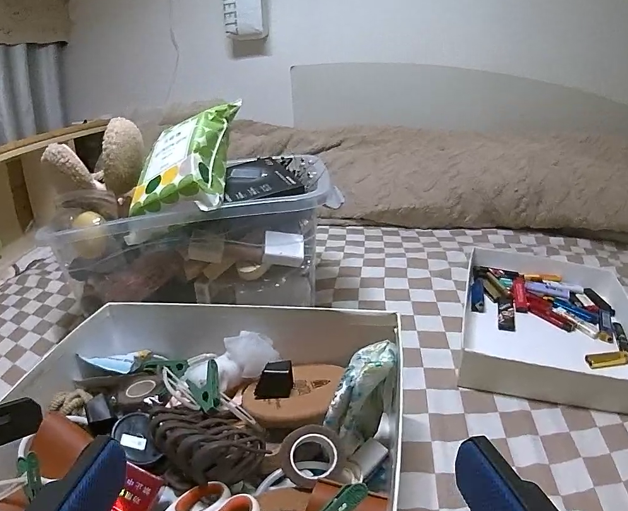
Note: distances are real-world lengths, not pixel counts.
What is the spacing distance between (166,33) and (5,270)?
903 mm

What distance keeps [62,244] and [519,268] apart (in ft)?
2.26

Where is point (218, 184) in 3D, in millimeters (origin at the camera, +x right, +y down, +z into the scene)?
(-103, -80, 415)

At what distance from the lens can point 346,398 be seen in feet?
0.78

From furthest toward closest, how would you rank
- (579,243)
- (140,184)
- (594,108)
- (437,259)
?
(594,108)
(579,243)
(437,259)
(140,184)

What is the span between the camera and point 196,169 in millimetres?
388

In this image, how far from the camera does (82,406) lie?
11.11 inches

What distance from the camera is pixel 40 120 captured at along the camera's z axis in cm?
110.0

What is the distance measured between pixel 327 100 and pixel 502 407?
1002mm

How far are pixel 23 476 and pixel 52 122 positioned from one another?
1406mm

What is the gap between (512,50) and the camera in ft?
3.13

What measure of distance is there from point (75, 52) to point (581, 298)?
1699mm

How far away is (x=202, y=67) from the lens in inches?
44.66

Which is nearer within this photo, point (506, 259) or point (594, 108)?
point (506, 259)

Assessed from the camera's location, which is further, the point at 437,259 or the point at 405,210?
the point at 405,210

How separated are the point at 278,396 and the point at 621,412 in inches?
14.91

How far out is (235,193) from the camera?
434 mm

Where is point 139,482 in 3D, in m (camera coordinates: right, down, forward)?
(-0.108, 0.136, 0.192)

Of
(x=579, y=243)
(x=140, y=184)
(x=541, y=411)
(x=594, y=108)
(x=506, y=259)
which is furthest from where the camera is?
(x=594, y=108)

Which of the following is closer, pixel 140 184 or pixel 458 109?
pixel 140 184

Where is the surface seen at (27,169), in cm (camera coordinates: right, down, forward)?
(-88.7, -31.8, 97.0)

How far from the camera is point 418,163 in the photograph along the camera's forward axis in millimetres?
891

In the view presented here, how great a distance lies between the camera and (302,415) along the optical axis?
263mm
